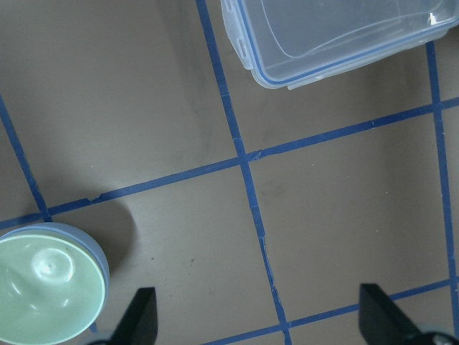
<question>To get my fingers lined up with the green bowl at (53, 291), which way and how far do I move sideways (m)? Reply in plain English.</question>
<answer>Should be 0.231 metres to the left.</answer>
<question>The green bowl: how far in front of the fingers, along the direction the hand points (m)? Reply in plain English.</question>
<answer>Looks like 0.237 metres.</answer>
